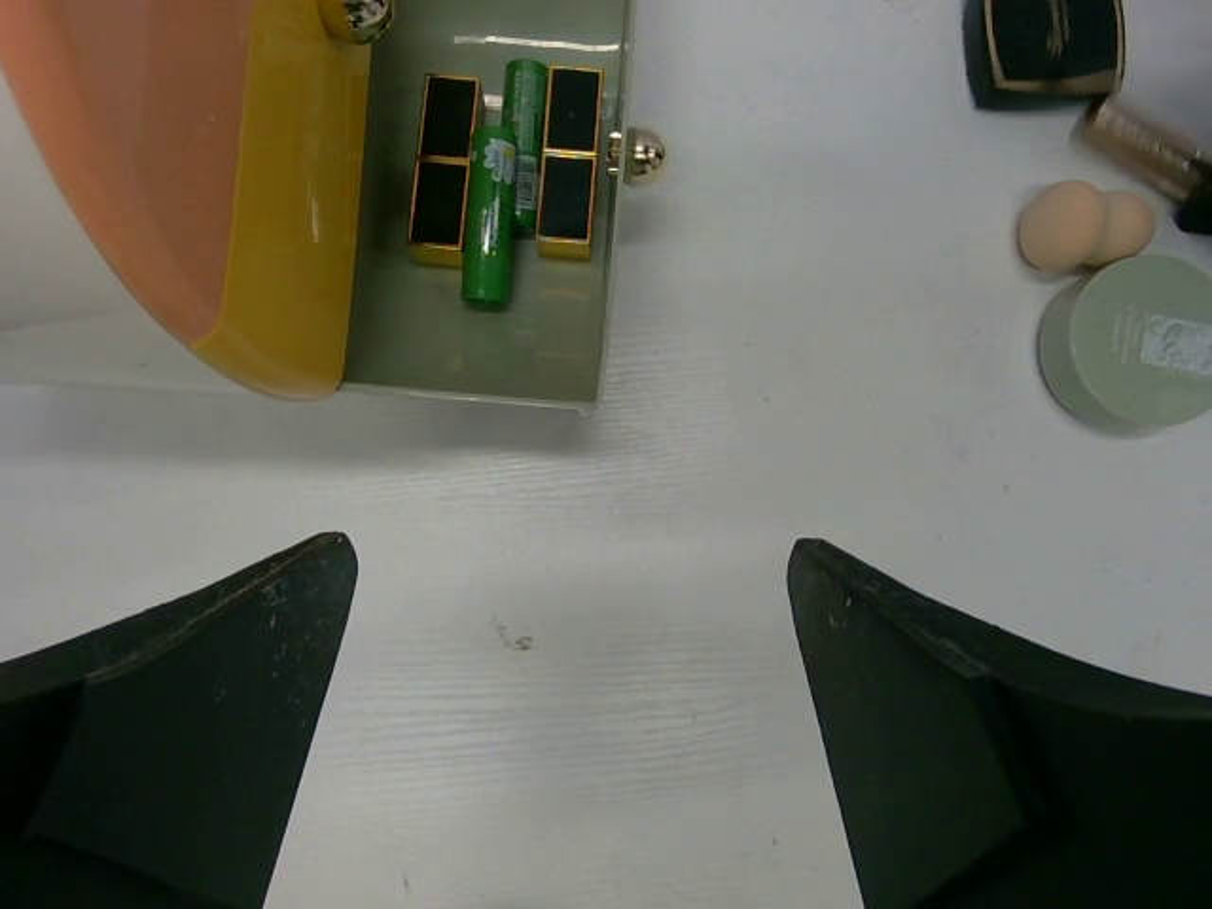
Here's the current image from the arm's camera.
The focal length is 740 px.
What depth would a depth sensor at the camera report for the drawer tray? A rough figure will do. 32cm
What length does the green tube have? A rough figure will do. 7cm
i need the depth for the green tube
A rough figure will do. 29cm
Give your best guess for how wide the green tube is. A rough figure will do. 2cm
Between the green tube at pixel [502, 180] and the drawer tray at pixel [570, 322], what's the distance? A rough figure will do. 6cm
